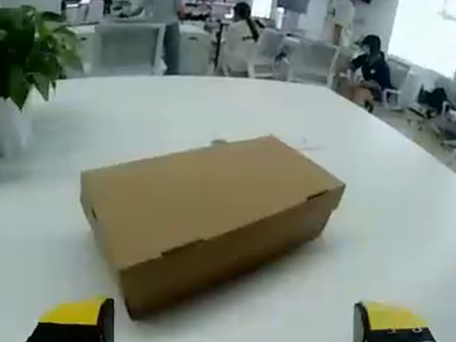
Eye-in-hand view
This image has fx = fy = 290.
In a copy of this image mirrored left-to-right, is the cardboard lid to the right or left of the leafy green plant? Answer: Left
In a per-half count of items, which half's total, right or left, does the cardboard lid add to? Answer: Left
Would a person facing the camera need to reach to their left to get the leafy green plant? Answer: No
